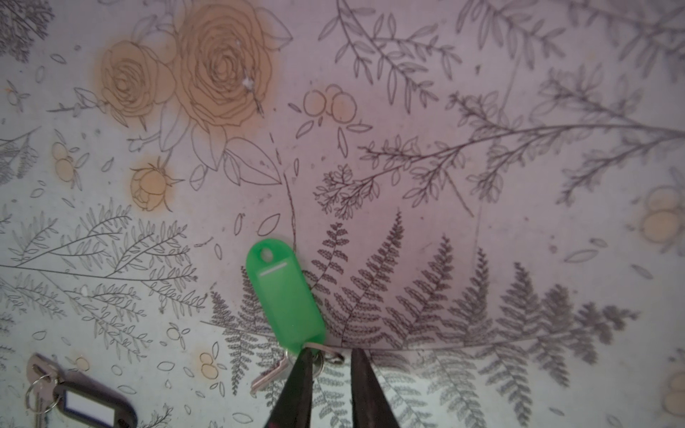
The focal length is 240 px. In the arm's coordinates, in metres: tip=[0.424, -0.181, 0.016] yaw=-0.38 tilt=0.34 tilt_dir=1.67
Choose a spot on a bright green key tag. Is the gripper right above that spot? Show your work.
Bright green key tag: pixel (282, 289)
Going straight down, the gripper lands at: (332, 352)
Gap right in the image ≈ -0.019 m
Gap up in the image ≈ 0.027 m
Image right, in the arm's axes = (cos(yaw), sin(yaw)) = (cos(-0.38), sin(-0.38)) = (0.929, -0.371)
Image up, in the arm's axes = (-sin(yaw), cos(yaw)) = (0.371, 0.929)
Move = gap right * image right + gap up * image up = -0.019 * (0.929, -0.371) + 0.027 * (0.371, 0.929) = (-0.008, 0.032) m
Goal = tip + move = (0.424, -0.181) + (-0.008, 0.032) = (0.416, -0.149) m
Distance to move = sqrt((-0.008)^2 + 0.032^2) = 0.033 m
Lined up (within 0.02 m)? 0.033 >= 0.02, so no
